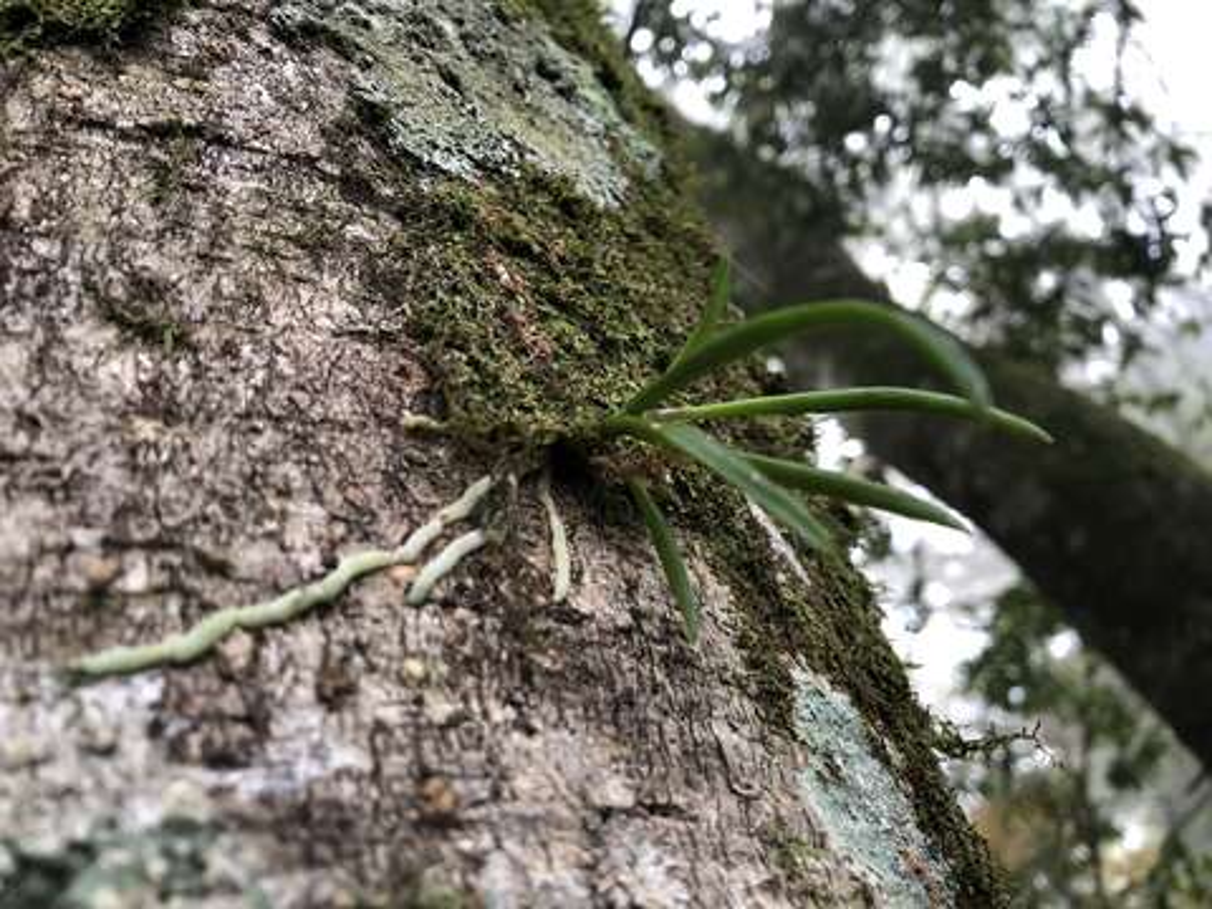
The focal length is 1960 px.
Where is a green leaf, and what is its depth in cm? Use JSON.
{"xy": [857, 402], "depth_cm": 30.2}
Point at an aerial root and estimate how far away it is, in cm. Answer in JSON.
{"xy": [301, 594], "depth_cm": 25.2}
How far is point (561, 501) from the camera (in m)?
0.295
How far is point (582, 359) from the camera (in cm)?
32.2
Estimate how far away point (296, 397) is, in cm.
27.5
